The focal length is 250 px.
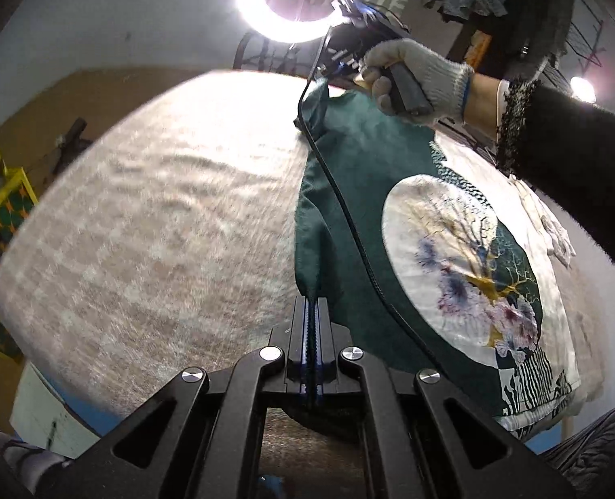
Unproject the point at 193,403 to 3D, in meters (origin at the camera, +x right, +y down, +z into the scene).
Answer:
(-0.032, 0.044, 0.055)

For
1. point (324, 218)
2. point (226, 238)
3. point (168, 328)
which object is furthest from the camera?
point (324, 218)

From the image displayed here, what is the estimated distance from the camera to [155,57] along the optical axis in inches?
42.40

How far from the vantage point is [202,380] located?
0.212 ft

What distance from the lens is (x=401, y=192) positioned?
276 mm

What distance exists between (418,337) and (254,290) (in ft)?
0.42

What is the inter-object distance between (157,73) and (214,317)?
174.5 centimetres

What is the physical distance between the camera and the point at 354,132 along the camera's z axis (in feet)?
1.13

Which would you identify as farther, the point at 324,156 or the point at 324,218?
the point at 324,156

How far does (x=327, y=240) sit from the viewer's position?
0.661 ft

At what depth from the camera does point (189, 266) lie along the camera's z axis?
0.16m

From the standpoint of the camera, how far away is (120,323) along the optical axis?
12.4 centimetres

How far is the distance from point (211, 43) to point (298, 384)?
169.8 centimetres

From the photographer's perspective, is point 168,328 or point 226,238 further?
point 226,238

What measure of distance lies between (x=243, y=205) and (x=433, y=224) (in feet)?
0.67

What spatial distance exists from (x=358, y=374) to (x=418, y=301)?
14.3 cm

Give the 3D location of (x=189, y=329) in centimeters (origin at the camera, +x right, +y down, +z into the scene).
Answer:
(-7.4, 5.1, 13.8)

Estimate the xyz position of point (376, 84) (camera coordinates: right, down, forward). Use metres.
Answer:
(0.071, -0.170, 0.208)

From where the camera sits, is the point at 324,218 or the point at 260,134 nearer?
the point at 324,218

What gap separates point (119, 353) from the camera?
112 mm

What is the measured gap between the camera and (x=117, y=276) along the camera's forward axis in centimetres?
14.1

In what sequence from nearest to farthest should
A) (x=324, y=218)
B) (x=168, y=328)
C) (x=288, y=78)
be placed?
(x=168, y=328) < (x=324, y=218) < (x=288, y=78)

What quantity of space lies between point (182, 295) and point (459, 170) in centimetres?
47.0
